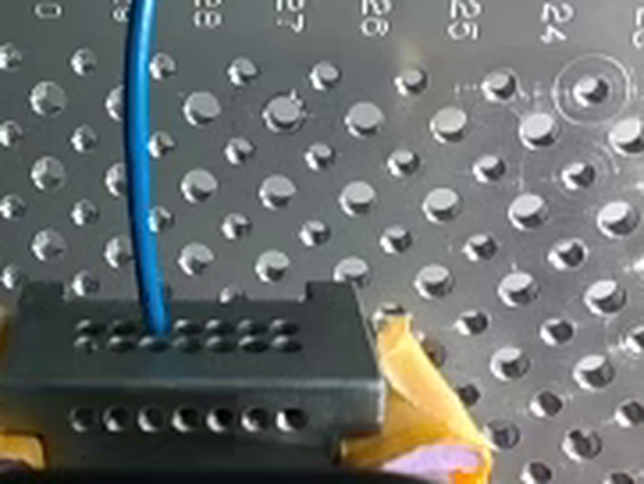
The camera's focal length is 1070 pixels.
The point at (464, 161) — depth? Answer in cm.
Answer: 26.5 cm.
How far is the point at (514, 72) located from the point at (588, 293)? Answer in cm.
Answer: 5.8 cm.
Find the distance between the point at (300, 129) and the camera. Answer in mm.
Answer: 264 mm.
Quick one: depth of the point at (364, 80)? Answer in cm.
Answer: 25.9 cm.
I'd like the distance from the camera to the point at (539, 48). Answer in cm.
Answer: 25.5 cm.
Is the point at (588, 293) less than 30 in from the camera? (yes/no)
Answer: Yes.
